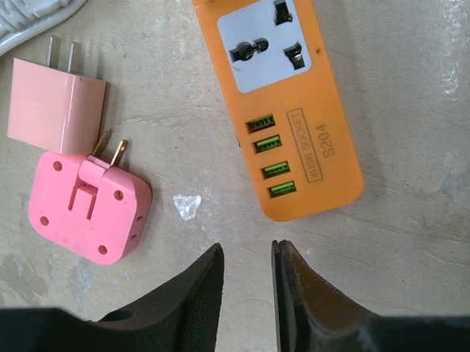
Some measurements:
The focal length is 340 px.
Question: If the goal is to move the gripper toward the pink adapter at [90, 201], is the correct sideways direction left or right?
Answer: left

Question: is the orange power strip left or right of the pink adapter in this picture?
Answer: right

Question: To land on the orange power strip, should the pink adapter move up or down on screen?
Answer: up

